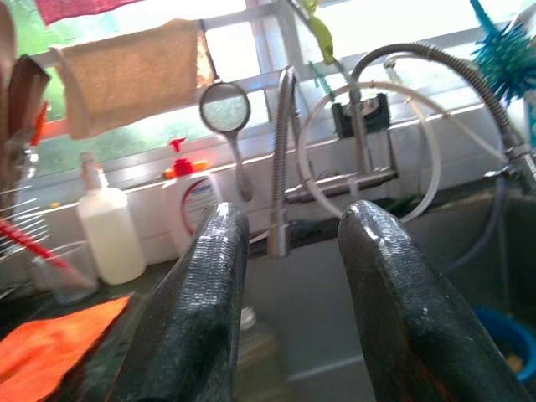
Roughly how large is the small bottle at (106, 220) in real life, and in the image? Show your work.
Real size ≈ 19.8 cm
Endpoints: (87, 153), (124, 282)
Size in the image = √((124 - 87)² + (282 - 153)²) = 134 px
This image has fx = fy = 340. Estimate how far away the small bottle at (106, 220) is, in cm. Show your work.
Depth = focal length · real size / size in the image = 340 · 19.8 / 134 = 50.2 cm
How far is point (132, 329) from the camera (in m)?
0.36
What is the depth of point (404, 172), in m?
0.55
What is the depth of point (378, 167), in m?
0.53
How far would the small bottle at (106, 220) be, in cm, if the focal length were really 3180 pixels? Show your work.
Depth = focal length · real size / size in the image = 3180 · 19.8 / 134 = 469.9 cm
